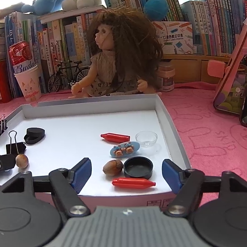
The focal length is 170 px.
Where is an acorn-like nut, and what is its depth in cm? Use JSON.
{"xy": [112, 168], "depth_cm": 18.4}
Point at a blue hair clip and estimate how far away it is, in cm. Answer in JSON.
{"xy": [125, 149], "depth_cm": 21.6}
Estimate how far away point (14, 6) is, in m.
0.38
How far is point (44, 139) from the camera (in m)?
0.26
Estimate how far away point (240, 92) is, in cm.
27.6
